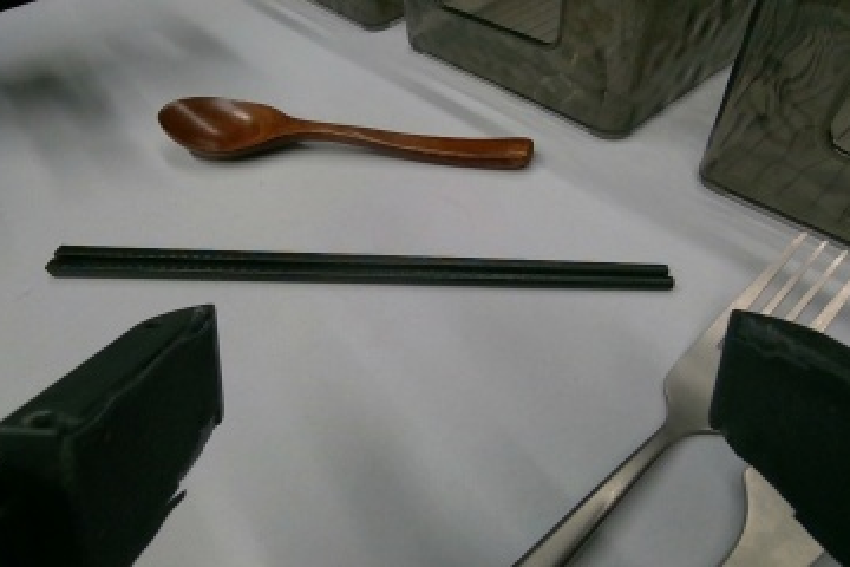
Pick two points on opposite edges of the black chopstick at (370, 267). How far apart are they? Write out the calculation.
Physical span ≈ 24.1 cm
Edges: (50, 261), (669, 274)
Span in pixels = √((669 − 50)² + (274 − 261)²) = 619 px
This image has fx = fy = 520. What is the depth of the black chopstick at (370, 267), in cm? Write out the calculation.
Depth = focal length × physical span / span in pixels = 520 × 24.1 / 619 = 20.2 cm
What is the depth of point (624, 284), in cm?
16.9
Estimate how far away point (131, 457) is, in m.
0.060
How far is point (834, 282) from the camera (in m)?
0.159
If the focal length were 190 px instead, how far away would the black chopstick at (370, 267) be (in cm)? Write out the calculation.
Depth = focal length × physical span / span in pixels = 190 × 24.1 / 619 = 7.4 cm
